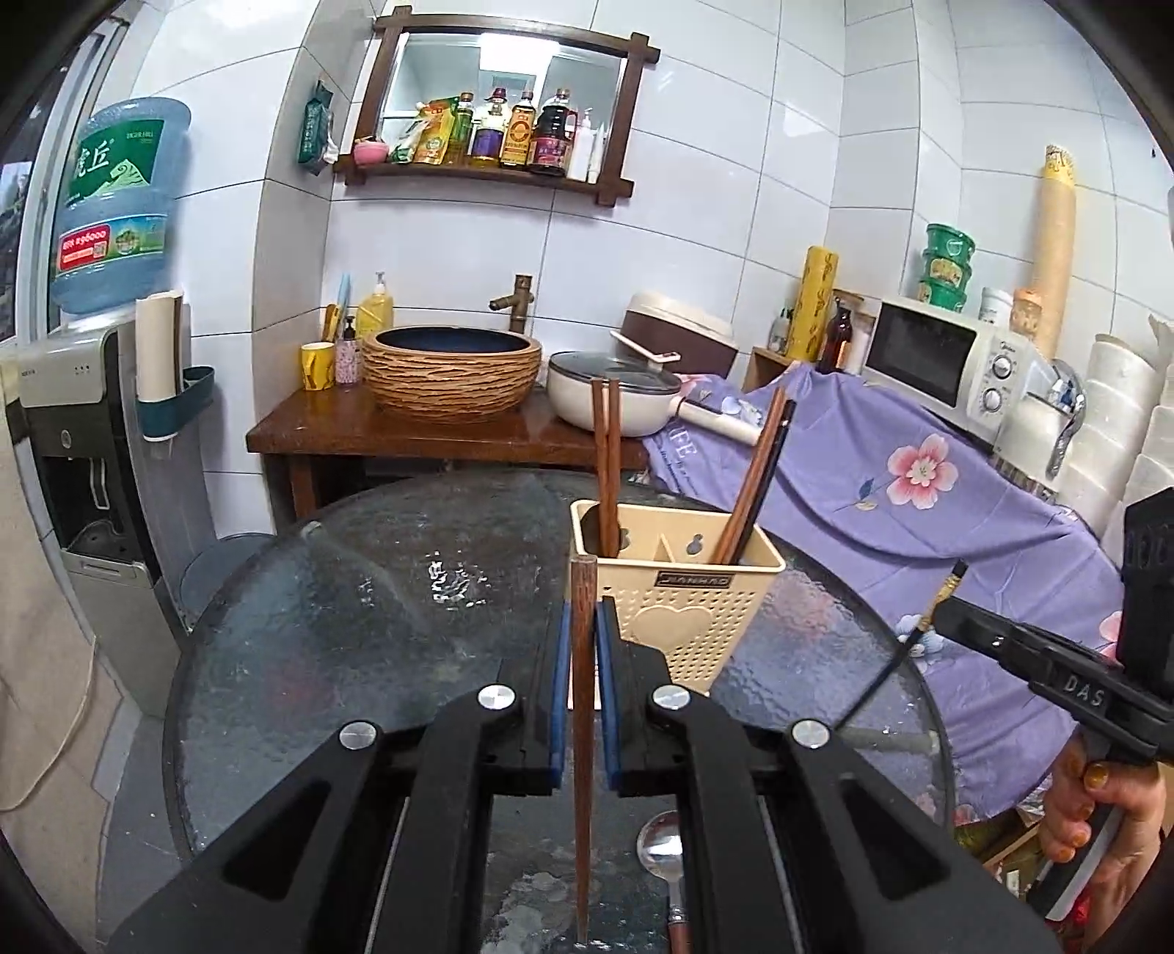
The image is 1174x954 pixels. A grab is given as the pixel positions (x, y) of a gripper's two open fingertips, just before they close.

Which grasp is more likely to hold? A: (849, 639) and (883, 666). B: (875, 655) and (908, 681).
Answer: B

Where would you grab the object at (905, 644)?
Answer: [[869, 643], [920, 681]]

